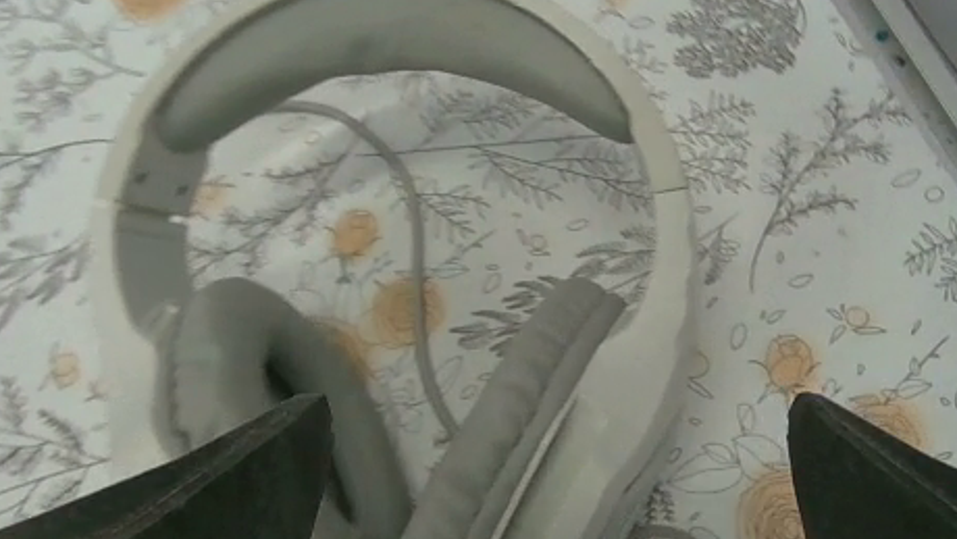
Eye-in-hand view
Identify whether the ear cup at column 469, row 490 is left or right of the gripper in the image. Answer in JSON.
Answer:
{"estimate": "left"}
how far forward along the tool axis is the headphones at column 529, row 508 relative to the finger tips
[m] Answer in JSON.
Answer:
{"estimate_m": 0.013}
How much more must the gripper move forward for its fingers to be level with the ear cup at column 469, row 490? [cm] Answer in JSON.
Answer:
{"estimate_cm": 1.4}
